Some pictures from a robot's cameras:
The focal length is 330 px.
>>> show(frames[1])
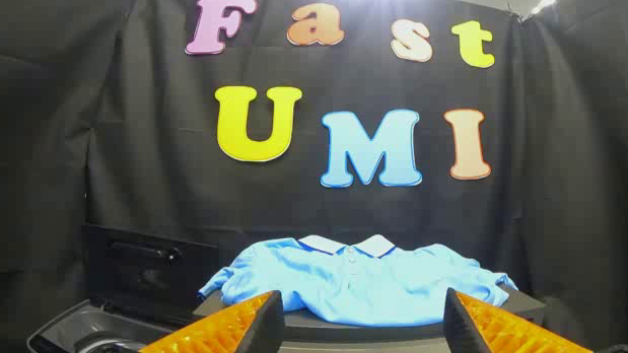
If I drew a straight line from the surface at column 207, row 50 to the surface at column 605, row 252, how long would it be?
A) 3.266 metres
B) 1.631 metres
B
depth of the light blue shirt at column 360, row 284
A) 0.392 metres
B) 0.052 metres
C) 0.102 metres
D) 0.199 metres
A
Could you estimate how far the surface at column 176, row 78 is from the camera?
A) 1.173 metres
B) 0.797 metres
A
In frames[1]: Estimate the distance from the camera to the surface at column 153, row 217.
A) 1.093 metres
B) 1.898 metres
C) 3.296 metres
A
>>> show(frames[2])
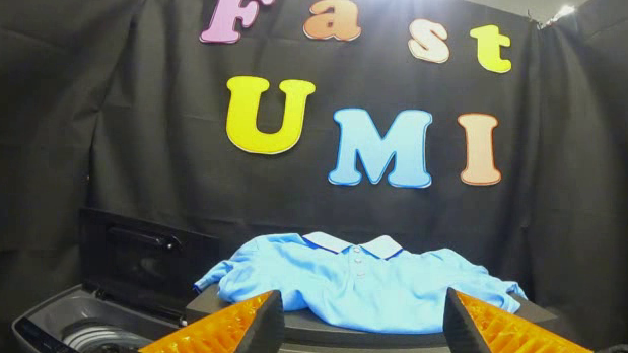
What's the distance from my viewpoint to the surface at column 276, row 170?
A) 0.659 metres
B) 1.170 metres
B
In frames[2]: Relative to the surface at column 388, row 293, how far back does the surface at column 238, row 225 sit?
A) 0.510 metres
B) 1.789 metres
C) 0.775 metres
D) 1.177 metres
C
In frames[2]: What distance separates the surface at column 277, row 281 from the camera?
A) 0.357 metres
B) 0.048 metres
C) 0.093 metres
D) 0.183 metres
A
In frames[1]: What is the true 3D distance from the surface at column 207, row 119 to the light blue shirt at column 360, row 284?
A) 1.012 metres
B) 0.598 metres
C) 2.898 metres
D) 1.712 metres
A
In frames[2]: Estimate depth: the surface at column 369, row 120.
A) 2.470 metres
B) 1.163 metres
B
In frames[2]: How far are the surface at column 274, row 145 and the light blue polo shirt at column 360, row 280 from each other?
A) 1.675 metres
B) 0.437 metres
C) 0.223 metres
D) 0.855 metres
D
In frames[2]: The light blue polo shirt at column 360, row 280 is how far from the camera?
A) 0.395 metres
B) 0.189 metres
A
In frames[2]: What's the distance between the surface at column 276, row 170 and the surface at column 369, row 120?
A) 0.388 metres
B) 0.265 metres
A
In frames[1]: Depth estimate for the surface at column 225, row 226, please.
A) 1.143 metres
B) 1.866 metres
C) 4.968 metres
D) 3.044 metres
A
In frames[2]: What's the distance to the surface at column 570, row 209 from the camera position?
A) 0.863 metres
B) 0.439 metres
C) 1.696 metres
A
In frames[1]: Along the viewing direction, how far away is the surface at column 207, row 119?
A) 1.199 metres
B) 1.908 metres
A
